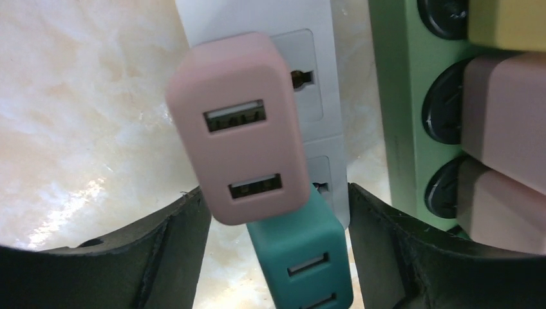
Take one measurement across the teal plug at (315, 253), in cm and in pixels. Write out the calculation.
Actual size ~ 2.5 cm
Opposite edges: (263, 273), (345, 243)
Size in the image = sqrt((345 - 263)**2 + (273 - 243)**2) = 87 px
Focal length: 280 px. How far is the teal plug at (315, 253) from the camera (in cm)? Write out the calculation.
Distance = focal length * actual size / size in the image = 280 * 2.5 / 87 = 8.0 cm
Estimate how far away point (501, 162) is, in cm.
9.8
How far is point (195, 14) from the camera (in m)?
0.077
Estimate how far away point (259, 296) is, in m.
0.197
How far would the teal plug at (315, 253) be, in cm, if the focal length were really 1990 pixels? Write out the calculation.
Distance = focal length * actual size / size in the image = 1990 * 2.5 / 87 = 57.2 cm
